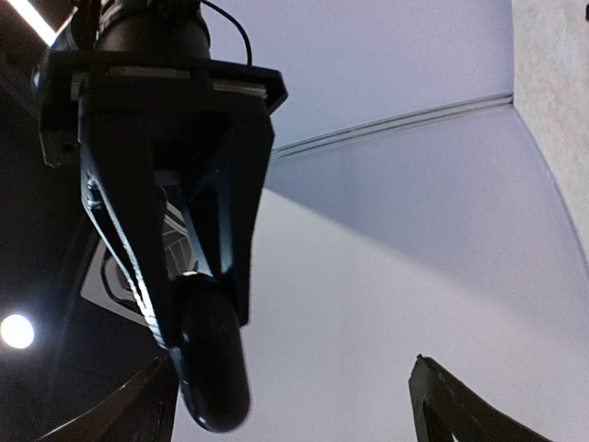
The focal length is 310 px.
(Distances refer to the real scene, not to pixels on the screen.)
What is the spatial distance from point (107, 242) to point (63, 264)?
1.847 meters

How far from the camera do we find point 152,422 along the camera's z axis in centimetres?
8.0

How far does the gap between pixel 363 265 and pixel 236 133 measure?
60.7 cm

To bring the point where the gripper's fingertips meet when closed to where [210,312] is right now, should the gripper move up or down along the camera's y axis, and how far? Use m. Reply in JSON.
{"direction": "up", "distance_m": 0.022}

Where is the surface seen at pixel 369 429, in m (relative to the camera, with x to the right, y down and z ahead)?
(0.142, 0.390, 0.472)

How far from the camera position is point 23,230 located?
1321mm

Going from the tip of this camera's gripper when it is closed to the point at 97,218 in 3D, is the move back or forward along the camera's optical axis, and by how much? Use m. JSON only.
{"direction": "forward", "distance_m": 0.018}

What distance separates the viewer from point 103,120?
76 millimetres

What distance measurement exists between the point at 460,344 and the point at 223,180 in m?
0.561

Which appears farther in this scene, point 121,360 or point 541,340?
point 121,360

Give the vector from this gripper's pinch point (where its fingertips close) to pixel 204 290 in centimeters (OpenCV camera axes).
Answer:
(-3.0, -2.7, 1.0)

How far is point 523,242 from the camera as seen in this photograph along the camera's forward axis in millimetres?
520

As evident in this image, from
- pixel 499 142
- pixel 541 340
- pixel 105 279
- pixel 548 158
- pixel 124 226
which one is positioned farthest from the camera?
pixel 105 279

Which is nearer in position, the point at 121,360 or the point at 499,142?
the point at 499,142

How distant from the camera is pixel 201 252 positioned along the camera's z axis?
0.425 ft

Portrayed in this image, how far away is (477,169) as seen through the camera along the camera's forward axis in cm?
65.8

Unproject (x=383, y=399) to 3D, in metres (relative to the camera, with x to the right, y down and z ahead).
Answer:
(0.168, 0.336, 0.495)

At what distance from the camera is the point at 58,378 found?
4.097 feet

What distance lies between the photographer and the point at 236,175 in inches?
4.09

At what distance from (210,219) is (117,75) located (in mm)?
72

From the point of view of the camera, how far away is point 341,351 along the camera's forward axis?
1.912 feet

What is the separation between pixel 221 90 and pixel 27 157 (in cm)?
202.5

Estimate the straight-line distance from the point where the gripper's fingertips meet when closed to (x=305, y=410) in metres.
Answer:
0.560

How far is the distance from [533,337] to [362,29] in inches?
28.97

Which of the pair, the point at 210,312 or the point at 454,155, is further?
the point at 454,155

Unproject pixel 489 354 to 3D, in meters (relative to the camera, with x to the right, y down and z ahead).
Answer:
(0.354, 0.246, 0.450)

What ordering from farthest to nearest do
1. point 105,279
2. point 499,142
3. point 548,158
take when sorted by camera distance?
point 105,279, point 499,142, point 548,158
